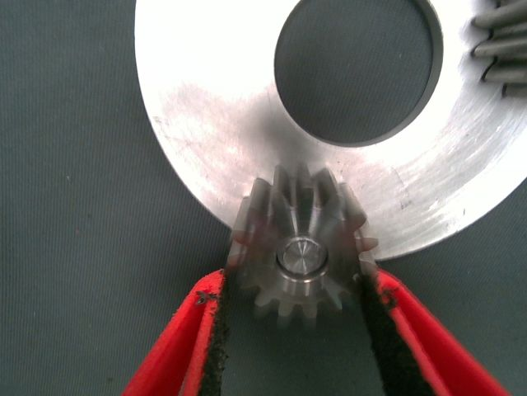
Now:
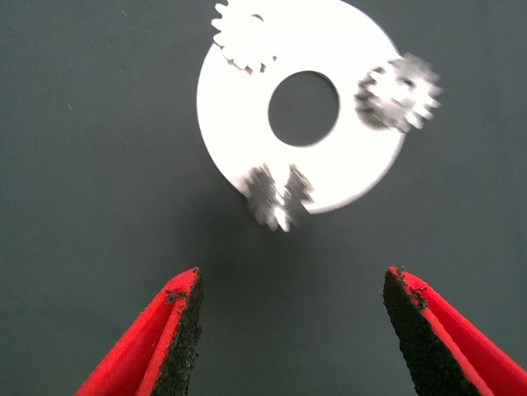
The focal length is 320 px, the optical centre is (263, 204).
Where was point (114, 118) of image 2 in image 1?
out of view
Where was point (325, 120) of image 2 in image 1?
[404, 86]
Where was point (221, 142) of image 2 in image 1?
[191, 137]
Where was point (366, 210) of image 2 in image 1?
[465, 257]
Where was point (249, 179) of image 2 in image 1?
[248, 205]
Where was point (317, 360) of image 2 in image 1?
out of view
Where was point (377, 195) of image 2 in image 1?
[491, 232]
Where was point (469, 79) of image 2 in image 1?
out of view
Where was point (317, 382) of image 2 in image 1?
out of view
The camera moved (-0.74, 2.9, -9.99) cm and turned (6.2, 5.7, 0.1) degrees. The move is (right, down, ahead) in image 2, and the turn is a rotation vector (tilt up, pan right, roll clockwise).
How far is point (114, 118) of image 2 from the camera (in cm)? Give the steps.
Match in image 1: out of view, so can't triangulate
Depth ≈ 20.1 cm
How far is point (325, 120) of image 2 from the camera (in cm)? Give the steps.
Match in image 1: (404, 86)
Lens distortion: small
With the camera's turn undone = (404, 86) rotated by (-6.2, -5.7, -0.1) degrees = (363, 127)
Parallax in x = 363 - 325 = 38 px
Pixels from centre = 363 - 263 = 100 px
Depth = (focal length * move right - pixels from centre * move ahead) / parallax = (320 * (-0.74) - 100 * (-9.99)) / 38 = (-236.8 - (-999)) / 38 = 762.2 / 38 = 20.1 cm
